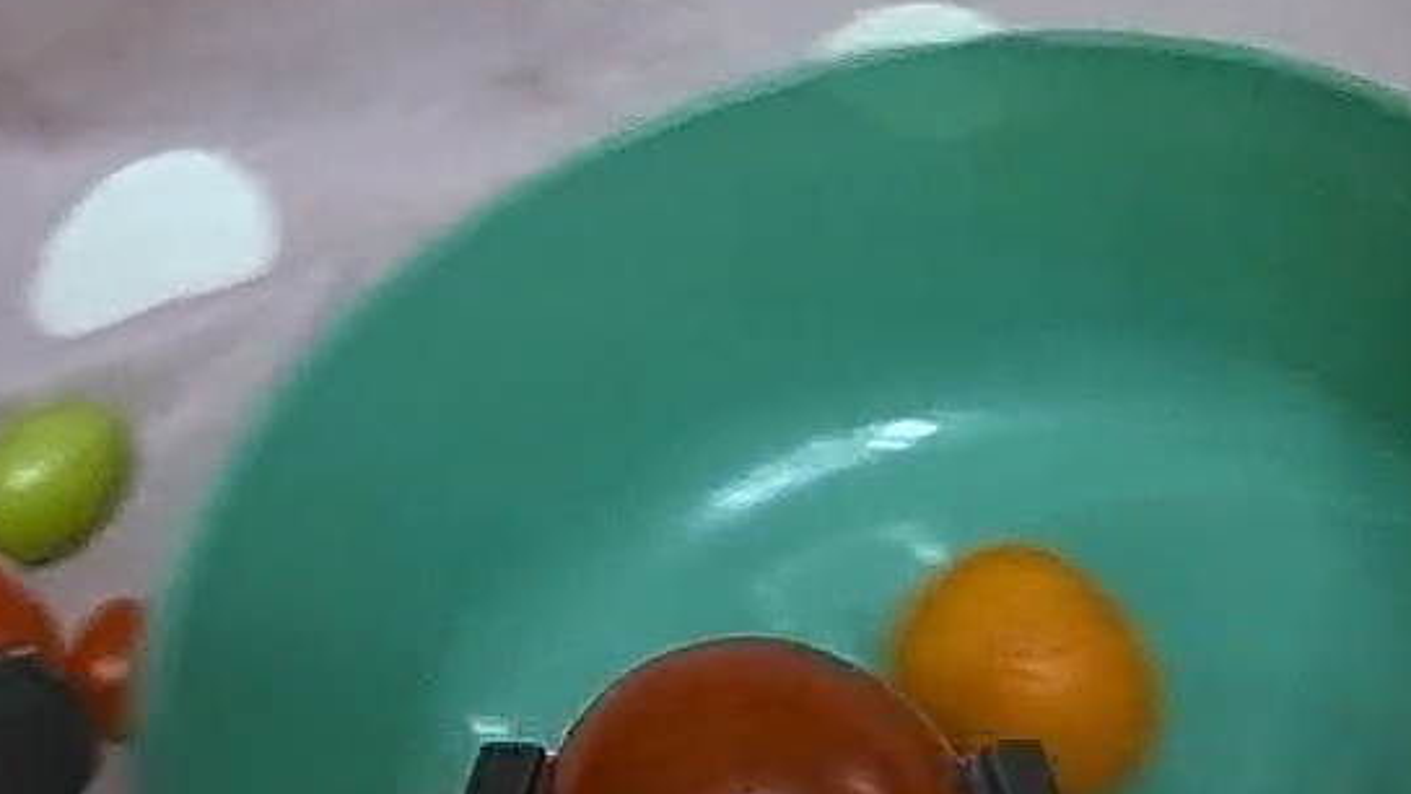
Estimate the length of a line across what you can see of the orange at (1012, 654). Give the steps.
Physical size ≈ 4.2 cm
Opposite edges: (905, 600), (1160, 728)
Apparent size = √((1160 − 905)² + (728 − 600)²) = 285 px
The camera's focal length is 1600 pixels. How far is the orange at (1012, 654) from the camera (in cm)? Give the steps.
Distance from the camera = focal length × physical size / apparent size = 1600 × 4.2 / 285 = 23.6 cm
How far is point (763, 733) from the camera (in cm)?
10.7
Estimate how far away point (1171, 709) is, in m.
0.25
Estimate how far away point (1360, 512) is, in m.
0.26
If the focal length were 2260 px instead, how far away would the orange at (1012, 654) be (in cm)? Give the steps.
Distance from the camera = focal length × physical size / apparent size = 2260 × 4.2 / 285 = 33.3 cm
